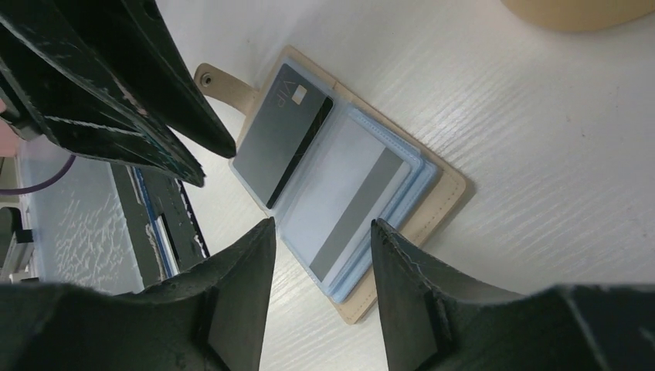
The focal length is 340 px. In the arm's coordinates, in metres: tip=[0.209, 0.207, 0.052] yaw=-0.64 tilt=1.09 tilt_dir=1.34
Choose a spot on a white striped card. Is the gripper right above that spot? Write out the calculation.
White striped card: at (347, 201)
Where the gripper would land: (364, 221)
Error right in the image: about -0.011 m
Error up in the image: about 0.011 m
Image right, in the arm's axes = (cos(yaw), sin(yaw)) = (cos(-0.64), sin(-0.64)) = (0.802, -0.597)
Image up, in the arm's axes = (-sin(yaw), cos(yaw)) = (0.597, 0.802)
Move = error right * image right + error up * image up = -0.011 * (0.802, -0.597) + 0.011 * (0.597, 0.802) = (-0.002, 0.015) m
Goal = tip + move = (0.209, 0.207) + (-0.002, 0.015) = (0.207, 0.222) m
Length of the move = sqrt((-0.002)^2 + 0.015^2) = 0.015 m
Lined up (within 0.02 m)? 0.015 < 0.02, so yes
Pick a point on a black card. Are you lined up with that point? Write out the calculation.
Black card: at (282, 139)
Where the gripper would land: (364, 221)
Error right in the image: about -0.065 m
Error up in the image: about 0.052 m
Image right, in the arm's axes = (cos(yaw), sin(yaw)) = (cos(-0.64), sin(-0.64)) = (0.802, -0.597)
Image up, in the arm's axes = (-sin(yaw), cos(yaw)) = (0.597, 0.802)
Move = error right * image right + error up * image up = -0.065 * (0.802, -0.597) + 0.052 * (0.597, 0.802) = (-0.021, 0.081) m
Goal = tip + move = (0.209, 0.207) + (-0.021, 0.081) = (0.188, 0.288) m
Length of the move = sqrt((-0.021)^2 + 0.081^2) = 0.084 m
Lined up (within 0.02 m)? 0.084 >= 0.02, so no
